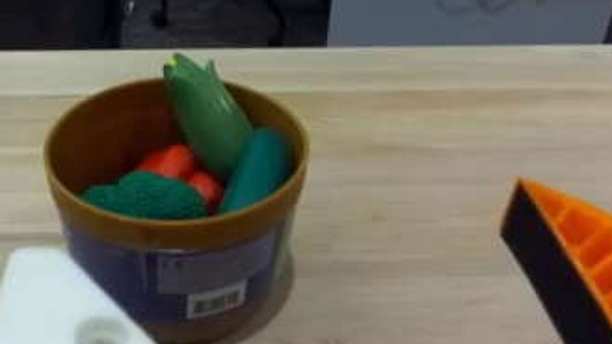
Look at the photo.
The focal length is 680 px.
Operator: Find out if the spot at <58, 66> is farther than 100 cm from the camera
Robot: No.
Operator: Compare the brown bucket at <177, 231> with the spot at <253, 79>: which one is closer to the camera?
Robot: The brown bucket at <177, 231> is the nearer one.
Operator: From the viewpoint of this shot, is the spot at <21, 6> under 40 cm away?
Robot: No.
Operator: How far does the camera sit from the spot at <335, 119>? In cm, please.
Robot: Depth: 57.1 cm.
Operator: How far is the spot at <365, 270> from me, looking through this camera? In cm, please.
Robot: 42.7 cm or so.
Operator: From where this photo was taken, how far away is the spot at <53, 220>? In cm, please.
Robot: I'd estimate 43.2 cm.
